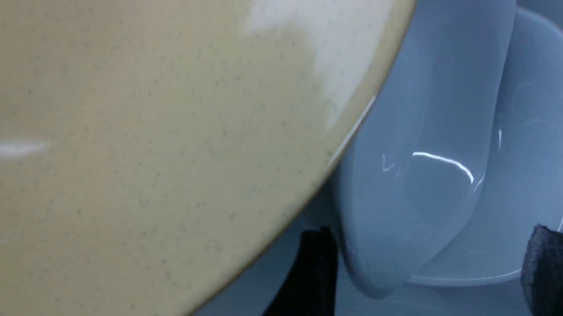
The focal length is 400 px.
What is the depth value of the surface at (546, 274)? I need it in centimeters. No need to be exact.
The camera is 10 centimeters from the surface at (546, 274).

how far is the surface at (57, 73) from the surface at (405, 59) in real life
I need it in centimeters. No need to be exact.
roughly 15 centimeters

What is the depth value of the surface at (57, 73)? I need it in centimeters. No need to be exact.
The depth is 15 centimeters.

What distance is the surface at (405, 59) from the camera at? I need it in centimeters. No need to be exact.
Somewhere near 19 centimeters.

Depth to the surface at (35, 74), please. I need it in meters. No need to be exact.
About 0.15 meters from the camera.

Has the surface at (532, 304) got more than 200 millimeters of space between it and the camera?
no

